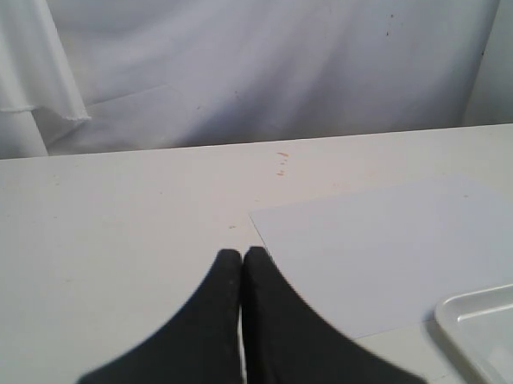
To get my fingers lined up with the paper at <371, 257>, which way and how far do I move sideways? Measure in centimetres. From here, 13.5 centimetres right.
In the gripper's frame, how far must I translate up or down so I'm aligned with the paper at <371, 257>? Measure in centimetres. Shift 15.5 centimetres down.
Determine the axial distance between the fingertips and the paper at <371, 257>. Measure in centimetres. 28.3 centimetres or so.
